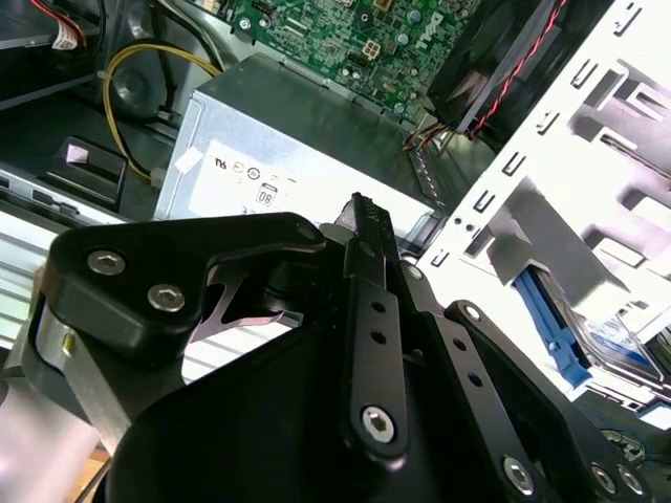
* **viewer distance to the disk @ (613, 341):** 0.324 meters
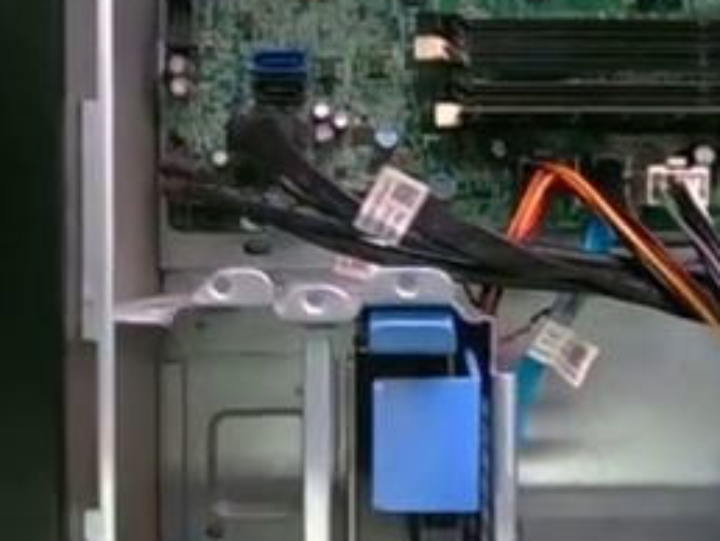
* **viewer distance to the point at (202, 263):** 0.370 meters
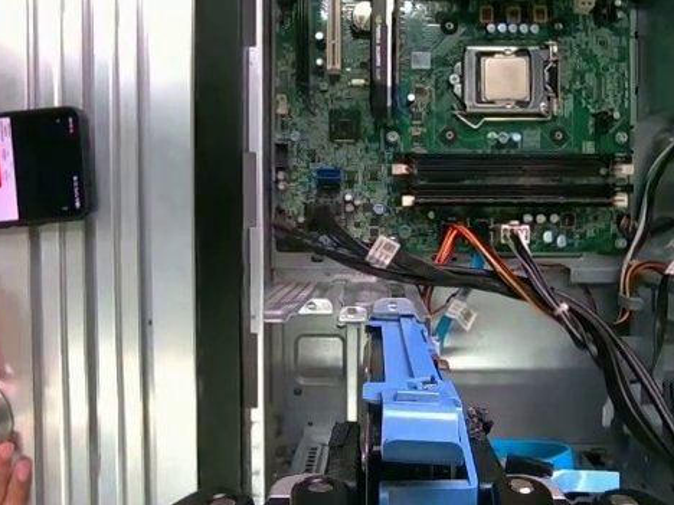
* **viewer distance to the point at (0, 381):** 0.431 meters
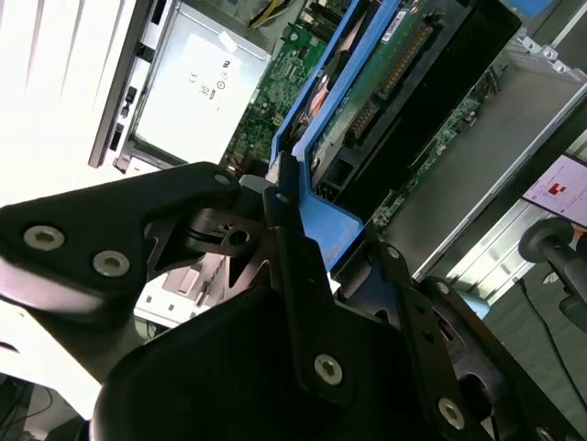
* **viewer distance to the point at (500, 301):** 1.780 meters
